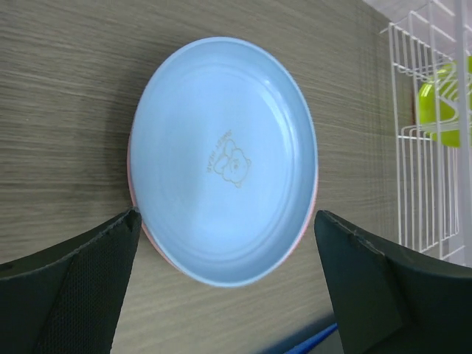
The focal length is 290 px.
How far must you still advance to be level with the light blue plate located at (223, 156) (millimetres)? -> 94 mm.
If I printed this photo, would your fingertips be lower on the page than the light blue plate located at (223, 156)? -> Yes.
